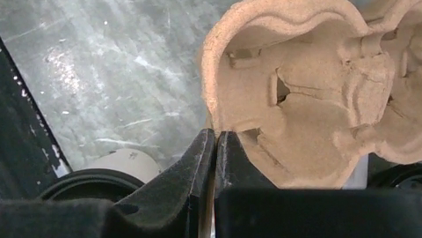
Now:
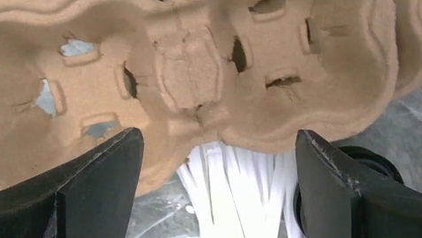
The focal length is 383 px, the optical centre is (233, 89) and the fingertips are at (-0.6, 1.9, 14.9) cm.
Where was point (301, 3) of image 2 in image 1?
[407, 34]
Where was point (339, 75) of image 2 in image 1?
out of view
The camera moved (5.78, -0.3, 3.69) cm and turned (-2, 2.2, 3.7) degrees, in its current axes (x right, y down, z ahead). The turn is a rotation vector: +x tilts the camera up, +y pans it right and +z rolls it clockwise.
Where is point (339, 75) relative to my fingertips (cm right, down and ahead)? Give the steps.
Same point in image 1: out of view, so can't triangulate
Depth ≈ 22.6 cm
Right of the camera = (x - centre x) · depth / focal length = (339 - 233) · 22.6 / 383 = 6.3 cm
Down from the camera = (y - centre y) · depth / focal length = (75 - 89) · 22.6 / 383 = -0.8 cm
Offset = (right, down, depth) - fingertips = (6.3, -0.8, 22.6) - (-0.6, 1.9, 14.9) = (6.9, -2.7, 7.7) cm
Between the fingers? no
